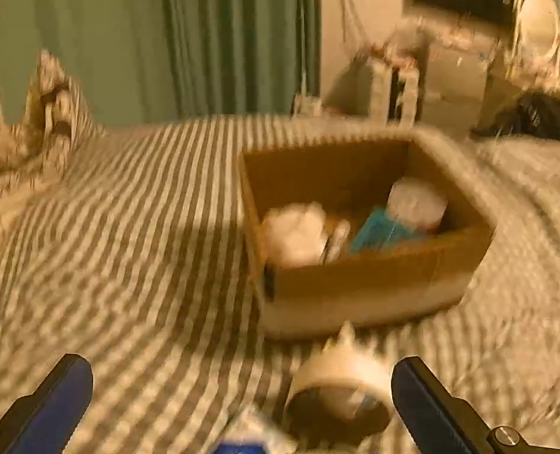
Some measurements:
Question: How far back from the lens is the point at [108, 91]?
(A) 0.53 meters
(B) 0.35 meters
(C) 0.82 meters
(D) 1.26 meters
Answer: (D)

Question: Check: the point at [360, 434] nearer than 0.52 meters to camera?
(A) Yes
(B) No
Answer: (A)

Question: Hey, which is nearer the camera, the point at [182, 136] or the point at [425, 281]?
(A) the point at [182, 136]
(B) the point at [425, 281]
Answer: (B)

